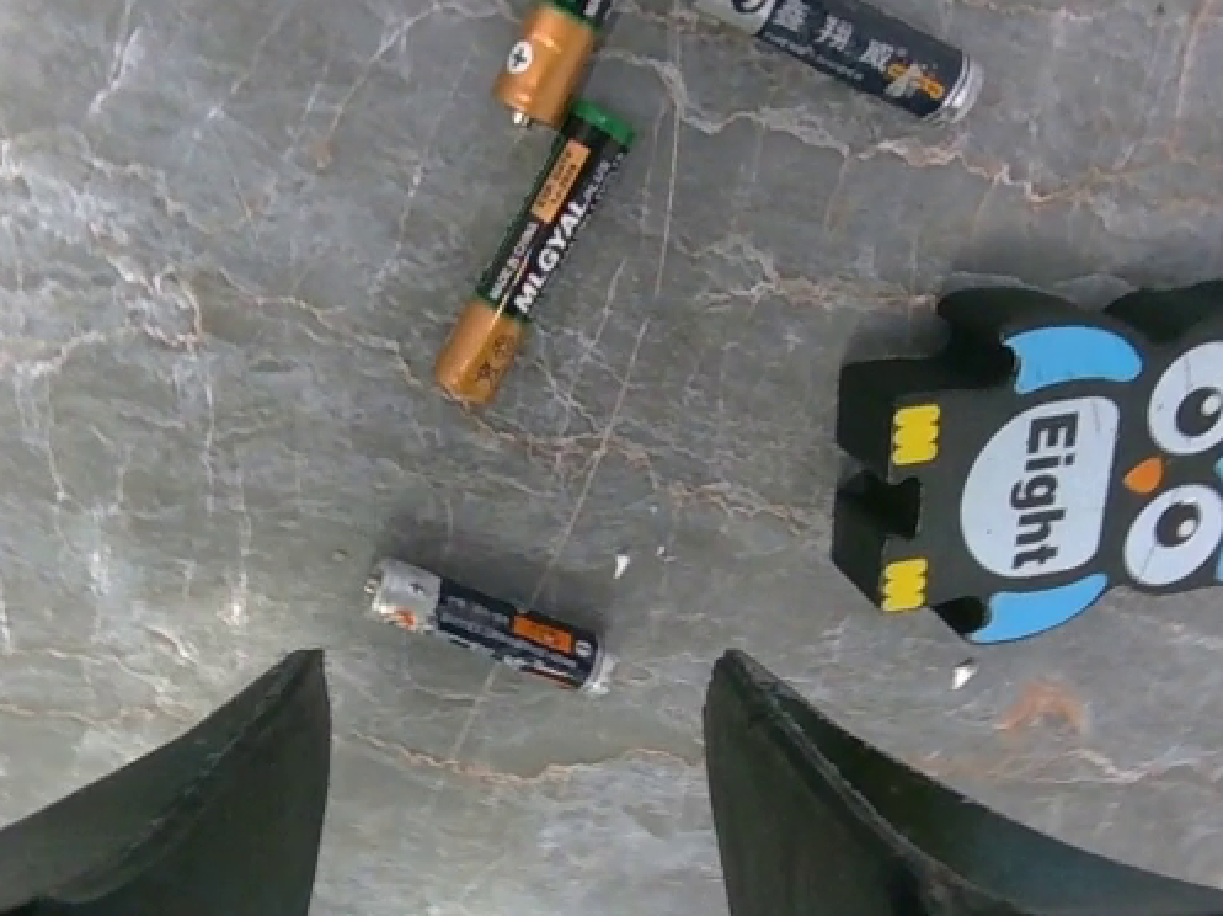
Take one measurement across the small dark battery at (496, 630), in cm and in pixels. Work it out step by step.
Actual span ≈ 4.0 cm
Opposite edges: (371, 582), (603, 671)
Apparent span = √((603 − 371)² + (671 − 582)²) = 248 px
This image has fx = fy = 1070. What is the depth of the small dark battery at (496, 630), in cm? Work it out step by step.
Depth = focal length × actual span / apparent span = 1070 × 4.0 / 248 = 17.3 cm
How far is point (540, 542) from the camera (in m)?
0.172
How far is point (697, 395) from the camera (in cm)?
16.6
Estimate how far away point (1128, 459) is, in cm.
16.2
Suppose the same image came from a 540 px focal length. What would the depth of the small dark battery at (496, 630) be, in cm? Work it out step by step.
Depth = focal length × actual span / apparent span = 540 × 4.0 / 248 = 8.7 cm
